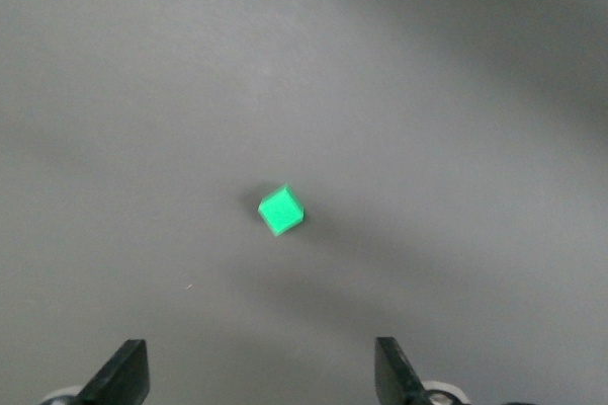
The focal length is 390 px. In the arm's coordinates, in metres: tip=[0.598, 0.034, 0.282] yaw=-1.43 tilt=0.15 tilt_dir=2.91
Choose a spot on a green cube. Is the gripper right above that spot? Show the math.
Green cube: pixel (280, 209)
Where the gripper would land: (291, 216)
Offset right in the picture: about -0.012 m
Offset up in the picture: about 0.008 m
Picture right, in the arm's axes = (cos(yaw), sin(yaw)) = (cos(-1.43), sin(-1.43)) = (0.140, -0.990)
Picture up, in the arm's axes = (-sin(yaw), cos(yaw)) = (0.990, 0.140)
Move = offset right * picture right + offset up * picture up = -0.012 * (0.140, -0.990) + 0.008 * (0.990, 0.140) = (0.006, 0.013) m
New position = tip + move = (0.598, 0.034) + (0.006, 0.013) = (0.604, 0.047) m
Length of the move = sqrt(0.006^2 + 0.013^2) = 0.014 m
Lined up (within 0.02 m)? 0.014 < 0.02, so yes
